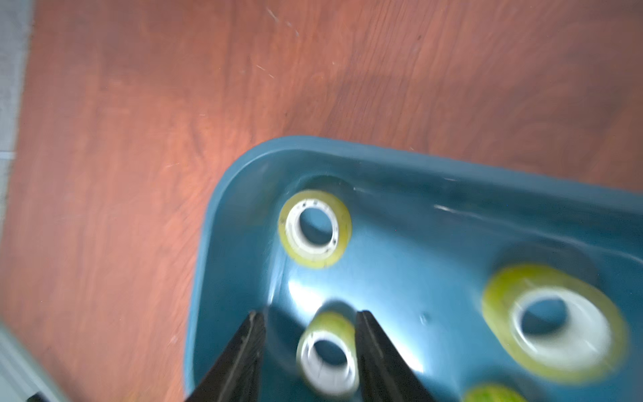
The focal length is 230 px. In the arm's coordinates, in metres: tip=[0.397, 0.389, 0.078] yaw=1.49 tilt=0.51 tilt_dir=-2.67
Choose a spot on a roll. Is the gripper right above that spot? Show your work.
Roll: pixel (574, 355)
Where the gripper would land: (341, 274)
Offset right in the image ≈ 0.115 m
Offset up in the image ≈ -0.019 m
Image right, in the arm's axes = (cos(yaw), sin(yaw)) = (cos(1.49), sin(1.49)) = (0.081, 0.997)
Image up, in the arm's axes = (-sin(yaw), cos(yaw)) = (-0.997, 0.081)
Move = offset right × image right + offset up × image up = 0.115 × (0.081, 0.997) + (-0.019) × (-0.997, 0.081) = (0.028, 0.113) m
New position = tip + move = (0.397, 0.389) + (0.028, 0.113) = (0.425, 0.502) m
Distance to move = √(0.028² + 0.113²) = 0.116 m
Lined up (within 0.02 m)? 0.116 ≥ 0.02, so no
